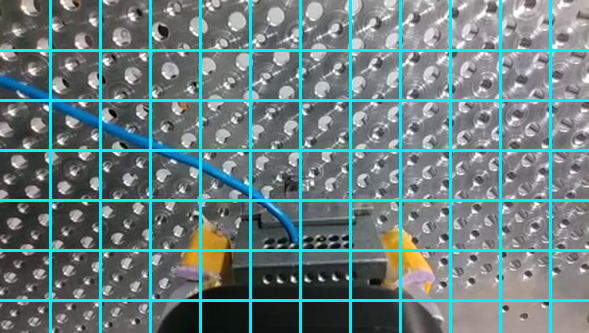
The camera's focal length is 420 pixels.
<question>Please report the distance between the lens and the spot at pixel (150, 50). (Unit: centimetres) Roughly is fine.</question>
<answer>22 cm</answer>
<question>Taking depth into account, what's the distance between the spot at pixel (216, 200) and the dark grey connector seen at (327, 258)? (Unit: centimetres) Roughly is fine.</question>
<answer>16 cm</answer>
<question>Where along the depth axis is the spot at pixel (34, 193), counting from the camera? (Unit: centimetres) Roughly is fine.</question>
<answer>25 cm</answer>
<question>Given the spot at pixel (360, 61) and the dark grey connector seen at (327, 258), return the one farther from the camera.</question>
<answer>the spot at pixel (360, 61)</answer>
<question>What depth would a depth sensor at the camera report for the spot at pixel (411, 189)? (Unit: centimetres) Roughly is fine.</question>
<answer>26 cm</answer>
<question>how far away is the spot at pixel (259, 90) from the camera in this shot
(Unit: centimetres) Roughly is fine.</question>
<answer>23 cm</answer>
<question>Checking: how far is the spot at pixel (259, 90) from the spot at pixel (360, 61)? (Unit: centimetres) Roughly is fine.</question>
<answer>6 cm</answer>
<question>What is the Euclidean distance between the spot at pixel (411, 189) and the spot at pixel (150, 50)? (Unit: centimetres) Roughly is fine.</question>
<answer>17 cm</answer>
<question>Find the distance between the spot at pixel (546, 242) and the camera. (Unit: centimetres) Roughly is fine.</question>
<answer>28 cm</answer>
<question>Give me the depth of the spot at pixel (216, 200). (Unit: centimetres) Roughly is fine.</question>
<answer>26 cm</answer>
